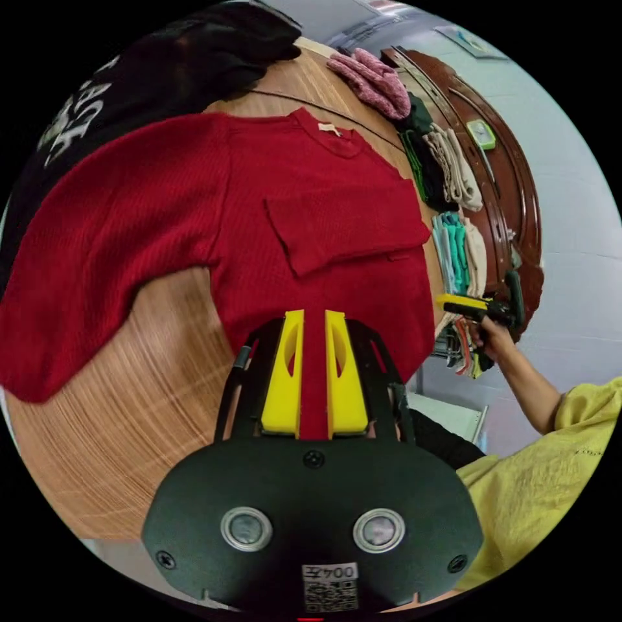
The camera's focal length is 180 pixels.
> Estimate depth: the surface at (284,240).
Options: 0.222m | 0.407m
0.222m
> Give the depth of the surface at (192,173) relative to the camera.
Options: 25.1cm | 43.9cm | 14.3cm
14.3cm
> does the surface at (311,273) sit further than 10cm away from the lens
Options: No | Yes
Yes
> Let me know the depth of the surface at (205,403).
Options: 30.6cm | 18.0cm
18.0cm
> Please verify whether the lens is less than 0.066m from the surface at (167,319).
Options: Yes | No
No
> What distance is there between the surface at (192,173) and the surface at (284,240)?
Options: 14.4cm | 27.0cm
14.4cm
